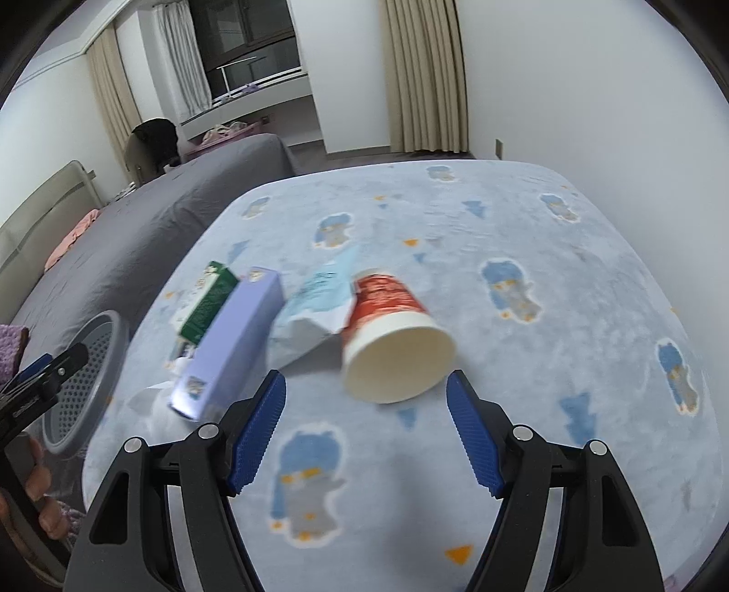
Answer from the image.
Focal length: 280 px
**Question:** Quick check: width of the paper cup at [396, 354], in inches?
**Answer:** 2.8 inches.

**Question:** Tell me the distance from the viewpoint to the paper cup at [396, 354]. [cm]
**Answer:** 16.3 centimeters.

